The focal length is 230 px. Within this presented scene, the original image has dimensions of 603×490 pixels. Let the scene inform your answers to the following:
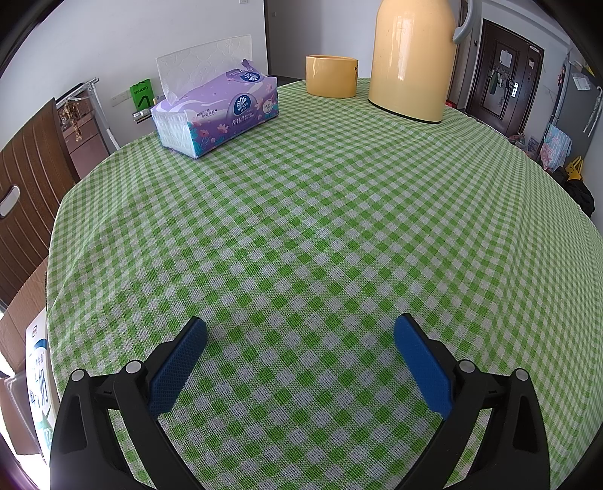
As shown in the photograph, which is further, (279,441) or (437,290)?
(437,290)

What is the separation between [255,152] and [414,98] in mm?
246

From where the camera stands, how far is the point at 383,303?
117 millimetres

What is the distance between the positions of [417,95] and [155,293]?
37.8 centimetres

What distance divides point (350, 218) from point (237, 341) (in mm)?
105

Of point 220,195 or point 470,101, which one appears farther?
point 470,101

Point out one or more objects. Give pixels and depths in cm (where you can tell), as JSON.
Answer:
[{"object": "milk carton", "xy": [38, 377]}, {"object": "squat yellow cup", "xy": [331, 75], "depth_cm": 28.2}, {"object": "green-and-white checked tablecloth", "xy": [302, 226], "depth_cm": 14.9}, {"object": "cardboard box", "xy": [23, 313]}, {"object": "purple tissue pack", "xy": [222, 113], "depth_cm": 18.9}, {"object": "tall yellow thermos jug", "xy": [413, 57]}]

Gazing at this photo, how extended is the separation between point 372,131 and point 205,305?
0.823 feet

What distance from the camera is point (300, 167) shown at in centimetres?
18.9

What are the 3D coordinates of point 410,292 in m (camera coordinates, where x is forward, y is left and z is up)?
(0.120, -0.064, -0.023)

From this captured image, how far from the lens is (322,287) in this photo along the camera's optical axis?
12.4 cm

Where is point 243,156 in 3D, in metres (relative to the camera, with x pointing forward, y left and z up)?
(0.202, 0.052, 0.090)

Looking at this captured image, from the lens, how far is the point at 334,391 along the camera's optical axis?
9.1 centimetres

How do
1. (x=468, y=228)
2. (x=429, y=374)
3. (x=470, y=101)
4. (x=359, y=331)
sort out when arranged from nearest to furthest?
(x=429, y=374) < (x=359, y=331) < (x=468, y=228) < (x=470, y=101)

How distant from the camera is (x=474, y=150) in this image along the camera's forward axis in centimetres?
23.8

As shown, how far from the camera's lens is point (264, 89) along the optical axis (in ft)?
0.661

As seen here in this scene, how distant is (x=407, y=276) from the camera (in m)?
0.126

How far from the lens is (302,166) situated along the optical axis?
190 millimetres
